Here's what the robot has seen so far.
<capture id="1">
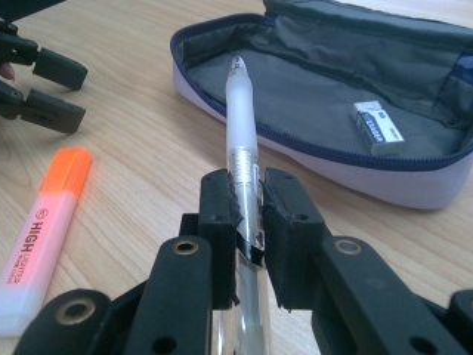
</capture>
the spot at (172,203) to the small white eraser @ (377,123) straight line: 5.6 inches
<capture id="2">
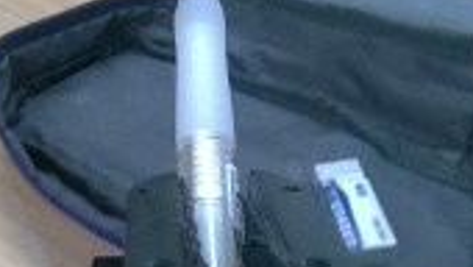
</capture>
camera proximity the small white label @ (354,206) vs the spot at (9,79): the small white label @ (354,206)
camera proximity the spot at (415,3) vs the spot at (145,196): the spot at (145,196)
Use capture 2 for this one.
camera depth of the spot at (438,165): 9.6 inches
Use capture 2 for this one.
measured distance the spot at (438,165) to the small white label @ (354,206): 1.9 inches
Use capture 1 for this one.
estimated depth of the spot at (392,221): 7.3 inches
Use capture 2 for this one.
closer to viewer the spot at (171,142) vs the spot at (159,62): the spot at (171,142)
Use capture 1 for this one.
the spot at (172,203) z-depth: 7.9 inches
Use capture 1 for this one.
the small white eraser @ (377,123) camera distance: 8.3 inches
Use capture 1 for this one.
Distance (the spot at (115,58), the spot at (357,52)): 9.1 inches
